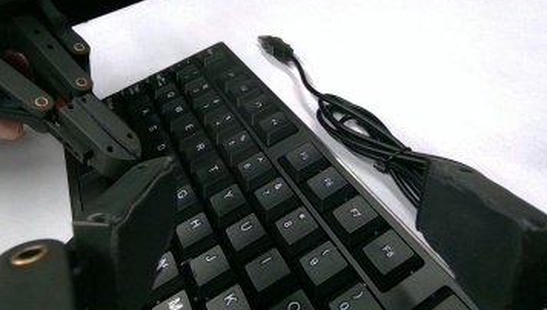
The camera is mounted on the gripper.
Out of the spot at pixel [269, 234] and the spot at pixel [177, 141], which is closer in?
the spot at pixel [269, 234]
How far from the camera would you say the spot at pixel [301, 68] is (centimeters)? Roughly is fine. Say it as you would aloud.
twenty-three centimetres
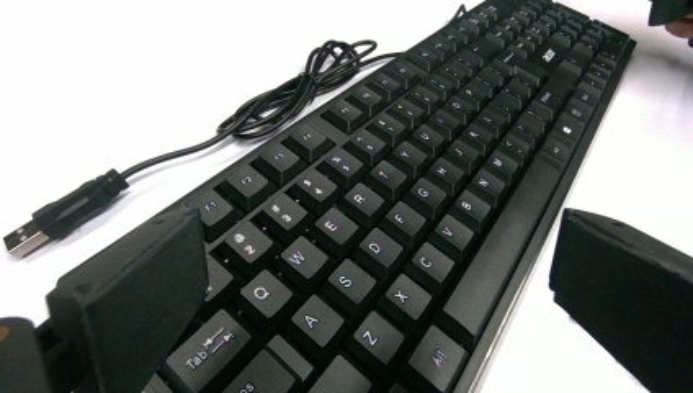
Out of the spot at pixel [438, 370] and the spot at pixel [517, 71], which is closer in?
the spot at pixel [438, 370]
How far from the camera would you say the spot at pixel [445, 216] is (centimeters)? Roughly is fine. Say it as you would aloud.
sixteen centimetres
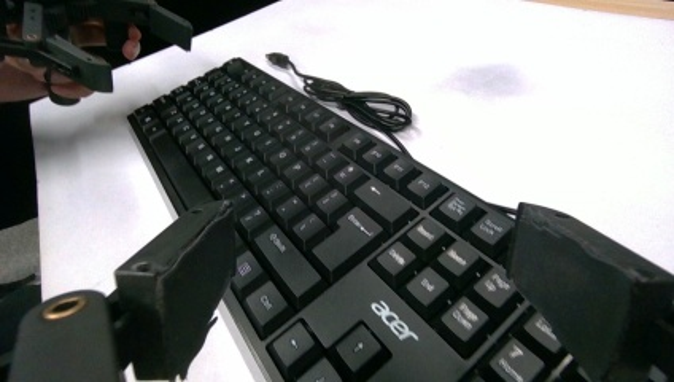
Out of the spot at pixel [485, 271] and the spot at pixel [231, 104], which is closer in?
the spot at pixel [485, 271]
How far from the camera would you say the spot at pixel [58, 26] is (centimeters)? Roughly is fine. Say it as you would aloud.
twenty-five centimetres
